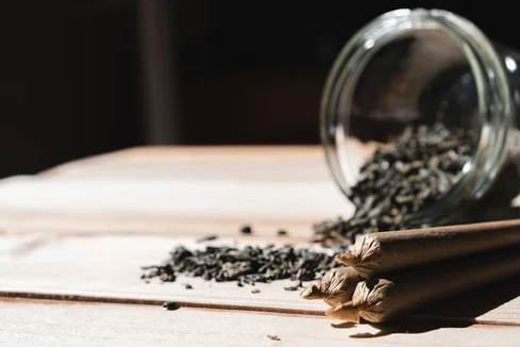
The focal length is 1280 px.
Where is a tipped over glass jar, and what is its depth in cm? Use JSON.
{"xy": [433, 120], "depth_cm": 55.7}
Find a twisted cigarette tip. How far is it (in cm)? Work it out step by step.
Location: (334, 286)
Edge pixels: (303, 298), (361, 276)
Apparent size = √((361 − 303)² + (298 − 276)²) = 62 px
Actual size ≈ 1.8 cm
Depth = focal length × actual size / apparent size = 1280 × 1.8 / 62 = 37.2 cm
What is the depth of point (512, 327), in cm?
38.3
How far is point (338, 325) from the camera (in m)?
0.389
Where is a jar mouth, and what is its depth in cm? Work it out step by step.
Location: (484, 87)
Edge pixels: (337, 58), (505, 147)
Apparent size = √((505 − 337)² + (147 − 58)²) = 190 px
Actual size ≈ 7.5 cm
Depth = focal length × actual size / apparent size = 1280 × 7.5 / 190 = 50.5 cm
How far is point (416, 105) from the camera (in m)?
0.559
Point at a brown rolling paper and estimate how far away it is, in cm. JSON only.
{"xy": [446, 279], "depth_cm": 40.2}
